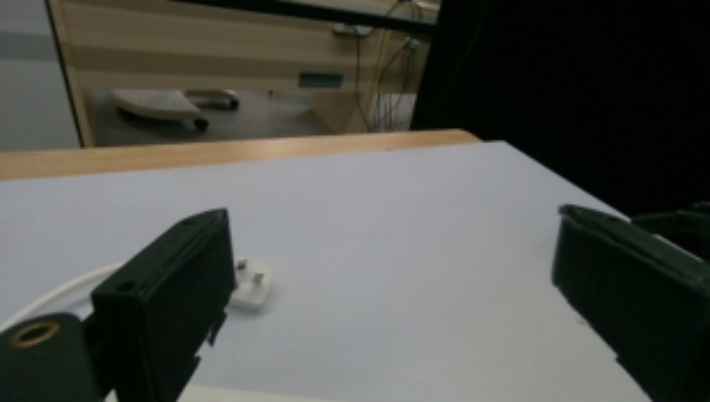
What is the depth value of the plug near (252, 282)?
27.5 cm from the camera.
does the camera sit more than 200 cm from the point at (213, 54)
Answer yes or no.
No
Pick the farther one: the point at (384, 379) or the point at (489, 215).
The point at (489, 215) sits farther back.
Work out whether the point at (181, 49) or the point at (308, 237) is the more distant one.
It would be the point at (181, 49).
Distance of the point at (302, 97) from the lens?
Approximately 237.7 cm.
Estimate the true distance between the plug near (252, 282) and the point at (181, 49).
Roughly 127.6 cm in a straight line.
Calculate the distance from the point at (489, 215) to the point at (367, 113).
My estimate is 137.6 cm.
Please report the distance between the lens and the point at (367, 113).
177.0 cm.
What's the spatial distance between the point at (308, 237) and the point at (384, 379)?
About 15.8 cm, straight-line.
